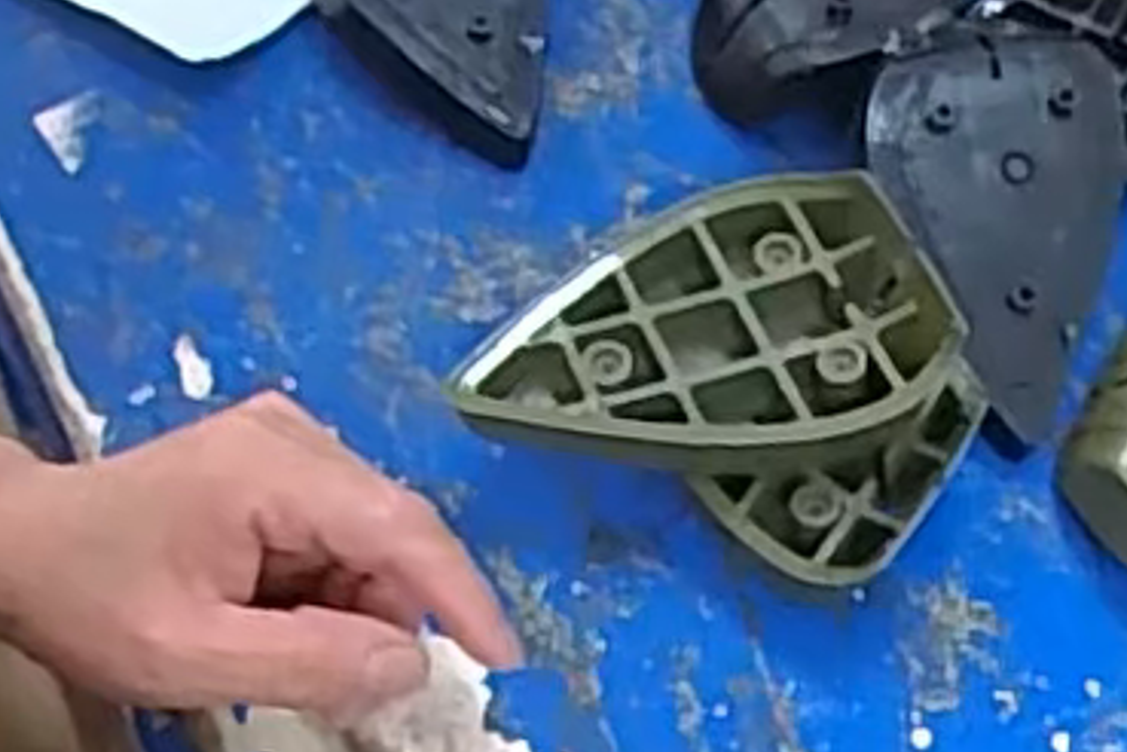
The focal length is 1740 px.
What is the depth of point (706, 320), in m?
0.45
